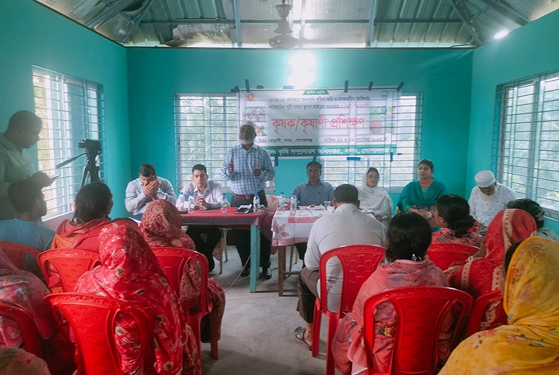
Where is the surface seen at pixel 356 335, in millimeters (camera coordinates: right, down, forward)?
(342, 657, 1697)

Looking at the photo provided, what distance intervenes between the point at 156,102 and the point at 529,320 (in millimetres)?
5213

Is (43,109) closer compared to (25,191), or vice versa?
(25,191)

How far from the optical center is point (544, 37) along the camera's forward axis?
3.82 metres

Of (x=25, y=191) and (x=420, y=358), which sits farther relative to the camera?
(x=25, y=191)

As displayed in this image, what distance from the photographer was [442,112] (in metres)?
5.43

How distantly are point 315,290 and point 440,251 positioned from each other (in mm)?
820

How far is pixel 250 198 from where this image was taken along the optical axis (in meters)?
4.62

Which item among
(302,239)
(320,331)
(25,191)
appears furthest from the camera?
(302,239)

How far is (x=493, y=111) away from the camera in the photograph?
4.82 m

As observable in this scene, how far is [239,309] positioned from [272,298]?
37 centimetres

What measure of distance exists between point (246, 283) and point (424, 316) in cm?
264

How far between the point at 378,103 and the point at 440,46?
130 centimetres

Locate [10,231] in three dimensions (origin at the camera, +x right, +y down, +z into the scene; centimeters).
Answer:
(-163, 27, 233)

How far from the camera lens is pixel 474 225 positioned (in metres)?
2.59

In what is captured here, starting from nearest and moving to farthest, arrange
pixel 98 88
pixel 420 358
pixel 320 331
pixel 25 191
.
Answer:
pixel 420 358
pixel 25 191
pixel 320 331
pixel 98 88

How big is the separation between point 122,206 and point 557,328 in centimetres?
514

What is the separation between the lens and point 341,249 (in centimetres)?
222

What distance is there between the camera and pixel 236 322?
310 cm

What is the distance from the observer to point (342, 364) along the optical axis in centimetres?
185

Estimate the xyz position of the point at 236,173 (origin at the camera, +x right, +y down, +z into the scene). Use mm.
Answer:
(-517, -172, 4664)

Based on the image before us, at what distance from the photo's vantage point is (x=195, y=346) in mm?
1820

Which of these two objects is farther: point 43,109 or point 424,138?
point 424,138
